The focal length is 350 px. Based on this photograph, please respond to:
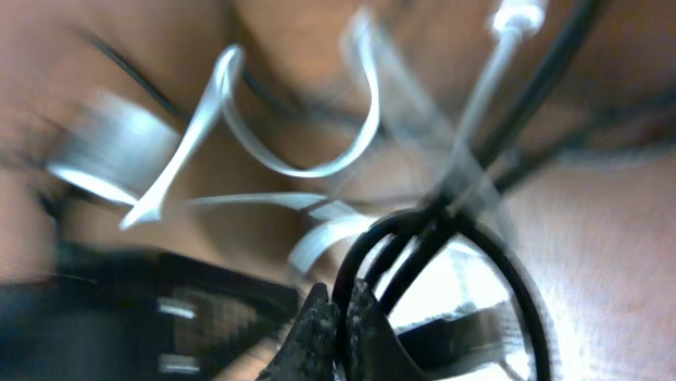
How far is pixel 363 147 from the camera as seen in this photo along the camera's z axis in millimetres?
181

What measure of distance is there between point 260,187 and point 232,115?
0.048 meters

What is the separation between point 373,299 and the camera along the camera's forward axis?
8.3 centimetres

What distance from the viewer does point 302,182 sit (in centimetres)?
20.0

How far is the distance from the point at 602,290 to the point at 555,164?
0.054m

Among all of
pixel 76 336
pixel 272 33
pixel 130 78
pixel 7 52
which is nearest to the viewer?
pixel 76 336

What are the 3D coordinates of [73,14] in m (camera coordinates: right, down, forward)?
(-0.215, -0.143, 0.279)

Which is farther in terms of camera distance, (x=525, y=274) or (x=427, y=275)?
(x=427, y=275)

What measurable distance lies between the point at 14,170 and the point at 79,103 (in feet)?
0.479

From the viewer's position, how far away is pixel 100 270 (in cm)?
12.3

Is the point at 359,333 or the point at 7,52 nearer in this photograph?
the point at 359,333

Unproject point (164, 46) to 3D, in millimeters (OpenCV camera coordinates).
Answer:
(-118, -98, 237)

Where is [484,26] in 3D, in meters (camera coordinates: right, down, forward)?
(0.062, -0.069, 0.150)

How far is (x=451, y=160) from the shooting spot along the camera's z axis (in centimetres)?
16.2

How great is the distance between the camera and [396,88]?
170mm

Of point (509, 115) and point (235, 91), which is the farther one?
point (235, 91)

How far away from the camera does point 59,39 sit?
29.3 cm

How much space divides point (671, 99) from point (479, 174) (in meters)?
0.068

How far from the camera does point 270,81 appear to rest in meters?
0.201

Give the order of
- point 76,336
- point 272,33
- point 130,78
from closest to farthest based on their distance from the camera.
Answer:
1. point 76,336
2. point 272,33
3. point 130,78

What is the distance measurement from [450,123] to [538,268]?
73 mm

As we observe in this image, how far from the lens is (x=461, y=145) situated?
160 mm

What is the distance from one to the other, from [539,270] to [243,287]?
0.130m
